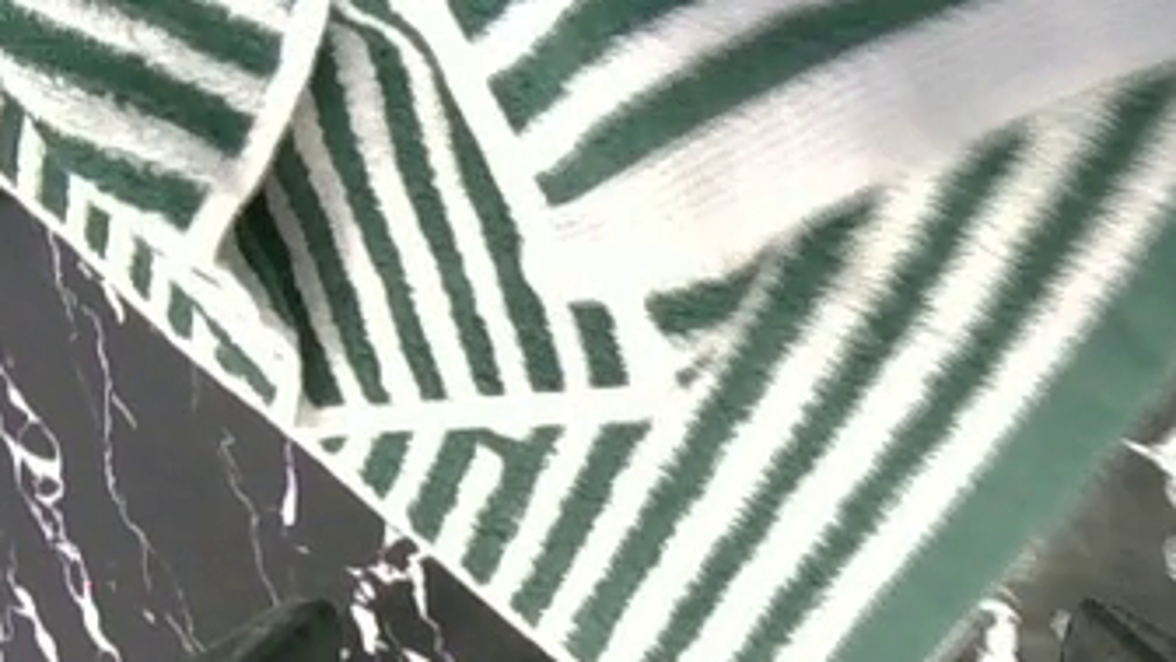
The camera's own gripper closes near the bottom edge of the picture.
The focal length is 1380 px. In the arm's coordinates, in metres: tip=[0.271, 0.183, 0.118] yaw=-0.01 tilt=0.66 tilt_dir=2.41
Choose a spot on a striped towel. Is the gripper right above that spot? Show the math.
Striped towel: pixel (705, 75)
Spot straight below the gripper: (1017, 332)
Offset right in the picture ≈ -0.029 m
Offset up in the picture ≈ 0.048 m
Picture right, in the arm's axes = (cos(yaw), sin(yaw)) = (cos(-0.01), sin(-0.01)) = (1.000, -0.010)
Picture up, in the arm's axes = (-sin(yaw), cos(yaw)) = (0.010, 1.000)
Move = offset right * picture right + offset up * picture up = -0.029 * (1.000, -0.010) + 0.048 * (0.010, 1.000) = (-0.029, 0.048) m
New position = tip + move = (0.271, 0.183) + (-0.029, 0.048) = (0.242, 0.231) m
Length of the move = sqrt((-0.029)^2 + 0.048^2) = 0.056 m
Lined up (within 0.02 m)? 0.056 >= 0.02, so no
